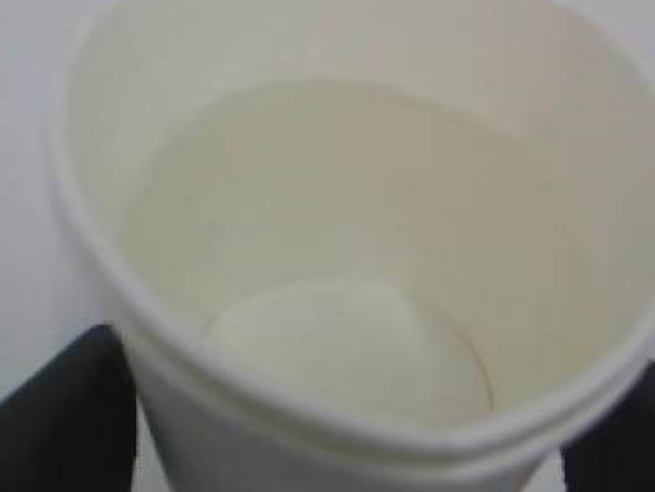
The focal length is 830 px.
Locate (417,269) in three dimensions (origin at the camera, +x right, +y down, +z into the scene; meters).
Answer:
(0.017, 0.004, 0.157)

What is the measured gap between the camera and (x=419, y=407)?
0.15m

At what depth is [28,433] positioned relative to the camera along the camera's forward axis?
0.296ft

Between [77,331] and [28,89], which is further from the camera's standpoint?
[28,89]

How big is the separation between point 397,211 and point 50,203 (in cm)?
9.4

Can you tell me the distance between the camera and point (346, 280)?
16.4 centimetres

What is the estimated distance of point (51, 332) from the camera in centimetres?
17.7

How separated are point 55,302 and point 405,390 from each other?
3.11 inches

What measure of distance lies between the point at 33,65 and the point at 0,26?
0.076ft

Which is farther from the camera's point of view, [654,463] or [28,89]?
[28,89]

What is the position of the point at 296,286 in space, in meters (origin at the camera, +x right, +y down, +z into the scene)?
(-0.006, 0.008, 0.163)

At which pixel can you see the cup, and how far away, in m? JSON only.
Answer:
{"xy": [370, 228], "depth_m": 0.153}

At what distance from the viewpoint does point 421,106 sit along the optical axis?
0.430 ft

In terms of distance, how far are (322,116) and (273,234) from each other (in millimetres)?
26

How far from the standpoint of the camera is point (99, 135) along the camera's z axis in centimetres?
10.6

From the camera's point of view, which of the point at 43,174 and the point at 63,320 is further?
the point at 43,174

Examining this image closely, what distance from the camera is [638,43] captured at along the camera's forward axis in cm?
25.4

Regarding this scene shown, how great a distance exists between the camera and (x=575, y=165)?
0.385 ft
